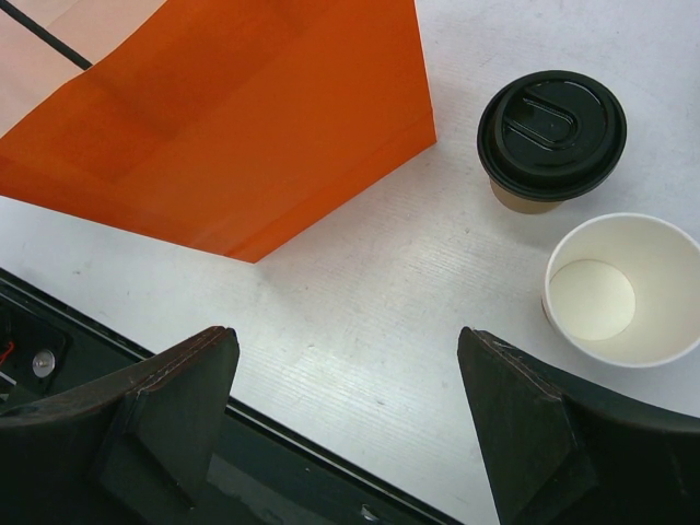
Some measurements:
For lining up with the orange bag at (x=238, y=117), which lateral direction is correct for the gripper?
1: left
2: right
1
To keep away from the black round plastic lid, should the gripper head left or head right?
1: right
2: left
2
